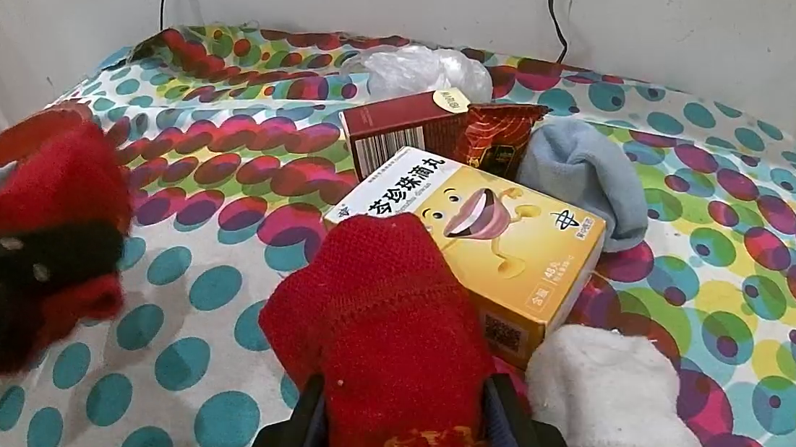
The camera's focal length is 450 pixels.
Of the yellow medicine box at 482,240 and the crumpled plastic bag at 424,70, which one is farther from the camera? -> crumpled plastic bag
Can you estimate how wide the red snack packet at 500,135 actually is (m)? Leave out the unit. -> 0.023
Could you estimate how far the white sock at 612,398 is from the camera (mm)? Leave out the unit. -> 88
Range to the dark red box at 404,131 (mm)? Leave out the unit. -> 194
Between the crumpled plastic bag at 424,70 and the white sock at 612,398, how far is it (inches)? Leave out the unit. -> 7.6
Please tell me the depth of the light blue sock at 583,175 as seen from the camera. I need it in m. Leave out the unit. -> 0.138
